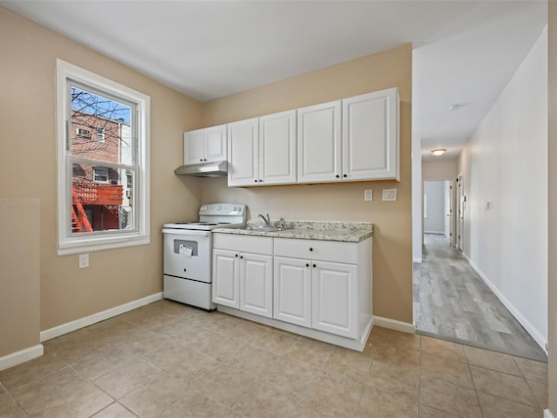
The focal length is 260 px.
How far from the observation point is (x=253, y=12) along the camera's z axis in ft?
6.67

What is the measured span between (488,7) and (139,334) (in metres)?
3.93

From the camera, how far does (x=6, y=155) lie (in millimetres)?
1964

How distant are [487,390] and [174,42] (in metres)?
3.65

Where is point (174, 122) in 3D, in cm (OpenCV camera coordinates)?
(-137, -114, 338)

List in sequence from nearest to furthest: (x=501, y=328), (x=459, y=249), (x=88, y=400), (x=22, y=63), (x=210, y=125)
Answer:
(x=88, y=400), (x=22, y=63), (x=501, y=328), (x=210, y=125), (x=459, y=249)

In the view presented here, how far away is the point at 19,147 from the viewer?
2022mm

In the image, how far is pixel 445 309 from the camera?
2.94m

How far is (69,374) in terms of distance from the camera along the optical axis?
1745mm

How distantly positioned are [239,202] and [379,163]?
6.05ft

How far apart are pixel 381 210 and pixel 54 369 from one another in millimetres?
2929

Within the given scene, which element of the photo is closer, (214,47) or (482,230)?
(214,47)

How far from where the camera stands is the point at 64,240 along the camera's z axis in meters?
2.30

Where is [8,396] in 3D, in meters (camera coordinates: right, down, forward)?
(-1.63, 1.13, 1.53)

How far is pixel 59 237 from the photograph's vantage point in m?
2.26

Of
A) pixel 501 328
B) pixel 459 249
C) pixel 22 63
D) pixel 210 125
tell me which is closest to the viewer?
pixel 22 63

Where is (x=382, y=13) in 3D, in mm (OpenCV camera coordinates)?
(816, -1544, 2041)

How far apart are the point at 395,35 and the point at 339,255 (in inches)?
79.3

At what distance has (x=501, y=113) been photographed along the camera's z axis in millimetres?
3409

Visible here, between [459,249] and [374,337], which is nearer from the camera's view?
[374,337]

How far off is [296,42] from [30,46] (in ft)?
7.34

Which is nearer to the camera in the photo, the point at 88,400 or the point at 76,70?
the point at 88,400

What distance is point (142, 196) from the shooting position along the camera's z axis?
2991 millimetres
